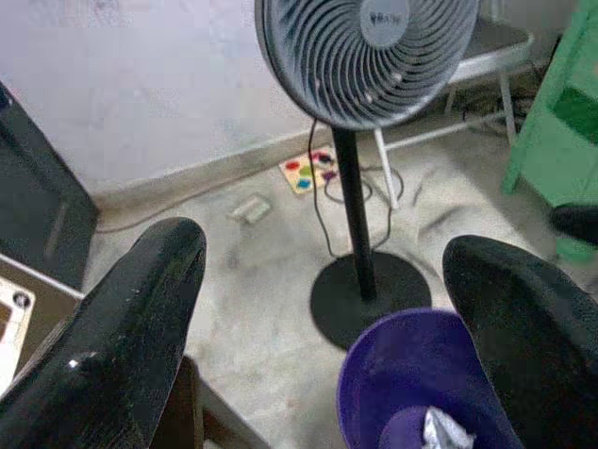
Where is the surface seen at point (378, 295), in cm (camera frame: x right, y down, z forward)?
(19.1, 17.2, 92.9)

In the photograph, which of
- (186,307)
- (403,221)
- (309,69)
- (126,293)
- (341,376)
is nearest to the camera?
(126,293)

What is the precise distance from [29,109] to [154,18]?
0.46m

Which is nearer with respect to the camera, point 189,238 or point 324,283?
point 189,238

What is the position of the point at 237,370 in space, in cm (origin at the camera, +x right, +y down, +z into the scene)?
(-14.2, 33.5, 88.7)

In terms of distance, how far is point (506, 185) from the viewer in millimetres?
1084

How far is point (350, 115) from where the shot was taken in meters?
0.48

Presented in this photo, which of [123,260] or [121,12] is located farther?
[121,12]

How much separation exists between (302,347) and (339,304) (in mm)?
134

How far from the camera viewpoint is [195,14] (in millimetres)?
1074

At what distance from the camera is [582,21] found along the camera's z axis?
773mm

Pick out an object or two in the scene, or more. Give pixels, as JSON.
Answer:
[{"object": "bin", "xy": [405, 375]}]

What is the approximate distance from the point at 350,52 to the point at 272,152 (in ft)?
3.12

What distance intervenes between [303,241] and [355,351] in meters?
0.57

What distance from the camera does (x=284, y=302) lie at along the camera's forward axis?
0.99m

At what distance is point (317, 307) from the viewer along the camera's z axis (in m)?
0.94

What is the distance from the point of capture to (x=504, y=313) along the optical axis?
0.08 metres

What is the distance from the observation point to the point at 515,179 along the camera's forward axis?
1045mm
